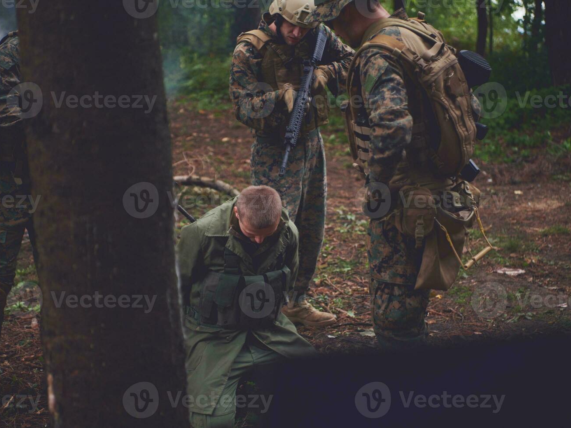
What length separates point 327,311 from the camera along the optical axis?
9.96m

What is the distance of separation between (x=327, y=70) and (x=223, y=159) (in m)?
10.7

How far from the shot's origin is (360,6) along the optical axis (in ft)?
21.1

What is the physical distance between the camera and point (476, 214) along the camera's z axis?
22.5ft

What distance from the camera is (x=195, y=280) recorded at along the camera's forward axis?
702cm

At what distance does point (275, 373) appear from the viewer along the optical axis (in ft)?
15.9

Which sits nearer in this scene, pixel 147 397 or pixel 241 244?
pixel 147 397

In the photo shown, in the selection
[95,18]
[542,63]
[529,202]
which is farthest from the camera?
[542,63]

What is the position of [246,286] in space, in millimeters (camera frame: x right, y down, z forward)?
(-236, 441, 6805)

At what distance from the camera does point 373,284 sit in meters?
6.75

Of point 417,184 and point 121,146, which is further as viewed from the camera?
point 417,184

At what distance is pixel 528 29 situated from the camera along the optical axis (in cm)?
2252

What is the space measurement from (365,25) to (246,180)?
10.8 m

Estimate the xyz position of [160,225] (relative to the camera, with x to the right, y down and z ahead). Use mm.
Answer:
(-445, 41, 4005)

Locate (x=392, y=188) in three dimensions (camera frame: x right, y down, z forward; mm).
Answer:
(626, -149, 6534)

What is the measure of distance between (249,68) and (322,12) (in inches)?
95.9

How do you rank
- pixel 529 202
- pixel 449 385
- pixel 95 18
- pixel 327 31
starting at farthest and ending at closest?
pixel 529 202, pixel 327 31, pixel 449 385, pixel 95 18

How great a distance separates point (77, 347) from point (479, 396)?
1.63m

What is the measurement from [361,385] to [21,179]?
3667 millimetres

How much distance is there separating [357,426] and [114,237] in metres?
1.30

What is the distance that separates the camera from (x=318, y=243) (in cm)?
927

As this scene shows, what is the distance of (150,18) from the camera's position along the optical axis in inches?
149
